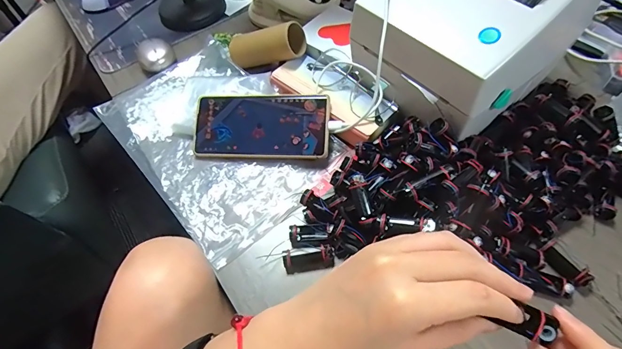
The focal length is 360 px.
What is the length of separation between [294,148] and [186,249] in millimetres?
158

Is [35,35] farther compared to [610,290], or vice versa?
[35,35]

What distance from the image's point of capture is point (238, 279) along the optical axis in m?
0.360

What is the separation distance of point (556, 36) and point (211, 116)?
377 mm

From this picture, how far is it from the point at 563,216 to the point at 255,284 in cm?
31.3

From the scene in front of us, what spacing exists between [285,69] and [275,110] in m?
0.074

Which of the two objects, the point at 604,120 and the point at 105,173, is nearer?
the point at 604,120

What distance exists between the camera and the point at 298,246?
1.217ft

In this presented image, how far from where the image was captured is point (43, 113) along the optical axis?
3.033 ft

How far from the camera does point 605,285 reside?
0.330m

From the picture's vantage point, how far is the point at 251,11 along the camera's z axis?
0.590 m

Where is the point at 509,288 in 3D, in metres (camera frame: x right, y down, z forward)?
(0.111, 0.064, 0.202)

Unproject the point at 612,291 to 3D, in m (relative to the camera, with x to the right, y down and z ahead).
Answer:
(0.273, 0.106, 0.327)

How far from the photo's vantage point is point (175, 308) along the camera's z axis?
1.011ft

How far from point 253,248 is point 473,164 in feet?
0.758

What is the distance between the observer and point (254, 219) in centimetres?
39.0

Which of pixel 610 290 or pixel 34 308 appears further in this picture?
pixel 34 308

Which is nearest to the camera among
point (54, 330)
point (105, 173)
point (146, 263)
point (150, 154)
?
point (146, 263)

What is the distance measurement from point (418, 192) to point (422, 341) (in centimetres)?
15.3

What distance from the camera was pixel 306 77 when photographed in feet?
1.506

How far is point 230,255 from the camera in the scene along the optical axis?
37.0cm

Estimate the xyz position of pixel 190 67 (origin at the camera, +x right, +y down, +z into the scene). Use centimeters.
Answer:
(-17.3, -15.4, 52.2)

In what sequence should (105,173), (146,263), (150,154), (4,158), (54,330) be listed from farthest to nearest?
(105,173), (54,330), (4,158), (150,154), (146,263)
